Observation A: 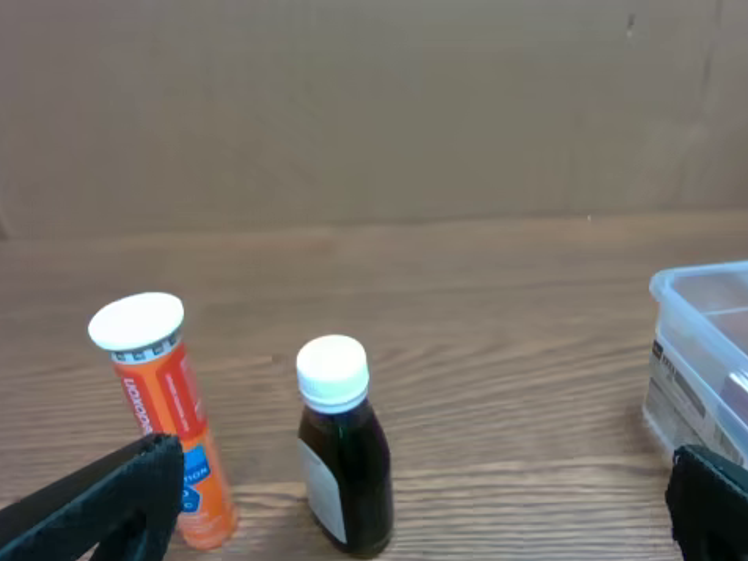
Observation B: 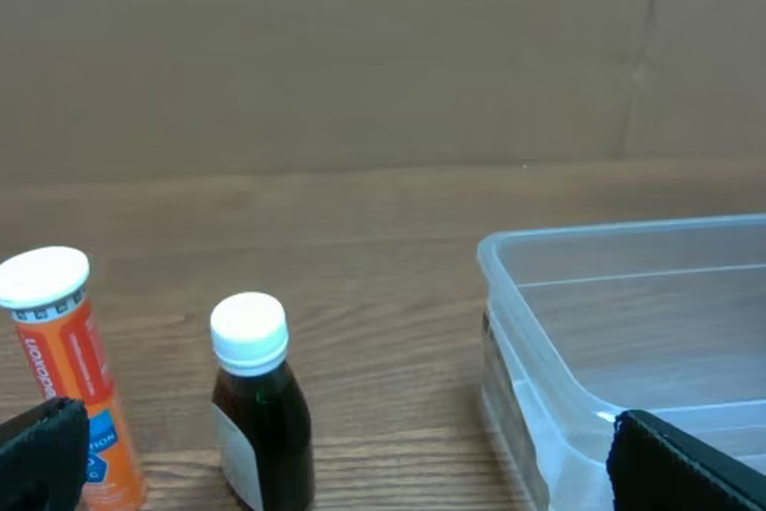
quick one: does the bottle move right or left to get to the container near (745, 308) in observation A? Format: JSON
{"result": "right"}
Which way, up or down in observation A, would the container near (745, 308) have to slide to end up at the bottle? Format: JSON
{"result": "down"}
